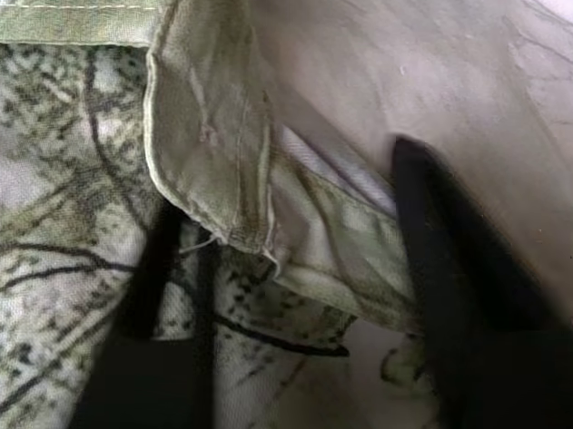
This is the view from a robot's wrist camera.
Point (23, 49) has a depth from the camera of 12 centimeters.
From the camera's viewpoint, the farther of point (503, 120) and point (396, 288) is point (503, 120).
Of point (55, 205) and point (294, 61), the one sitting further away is point (294, 61).
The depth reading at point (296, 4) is 15 centimeters.
